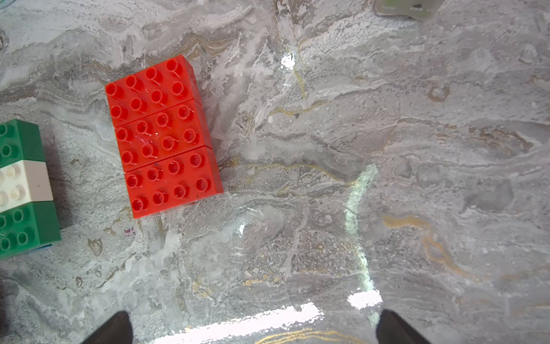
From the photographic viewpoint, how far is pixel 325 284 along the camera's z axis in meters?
0.20

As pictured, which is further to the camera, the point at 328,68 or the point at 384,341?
the point at 328,68

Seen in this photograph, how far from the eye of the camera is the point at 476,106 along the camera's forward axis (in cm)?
20.1

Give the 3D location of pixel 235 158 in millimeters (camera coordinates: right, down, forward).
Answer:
(-34, -11, 209)

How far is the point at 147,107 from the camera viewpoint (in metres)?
0.18

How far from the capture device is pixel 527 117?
0.650ft

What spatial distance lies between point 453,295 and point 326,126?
14.6 cm

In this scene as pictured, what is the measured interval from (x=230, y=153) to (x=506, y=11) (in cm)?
22.4

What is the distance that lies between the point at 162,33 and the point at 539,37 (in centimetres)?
28.9

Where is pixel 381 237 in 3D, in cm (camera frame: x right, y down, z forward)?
(7.9, 4.6, 19.8)

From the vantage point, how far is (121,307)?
0.21 meters

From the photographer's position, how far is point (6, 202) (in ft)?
0.59

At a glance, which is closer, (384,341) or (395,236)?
(384,341)

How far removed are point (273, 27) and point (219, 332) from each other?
0.24 meters

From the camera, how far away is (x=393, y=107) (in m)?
0.20

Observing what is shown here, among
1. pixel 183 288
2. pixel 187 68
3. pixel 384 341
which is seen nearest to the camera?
pixel 384 341

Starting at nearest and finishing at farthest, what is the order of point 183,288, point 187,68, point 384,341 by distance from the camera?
point 384,341 < point 187,68 < point 183,288

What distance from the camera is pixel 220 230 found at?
0.21 meters

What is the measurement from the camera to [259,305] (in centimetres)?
20.0

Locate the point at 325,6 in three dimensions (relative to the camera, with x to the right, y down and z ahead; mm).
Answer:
(39, -123, 214)

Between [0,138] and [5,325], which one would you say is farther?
[5,325]

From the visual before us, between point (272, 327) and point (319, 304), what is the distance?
41mm

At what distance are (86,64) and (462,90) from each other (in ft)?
1.03
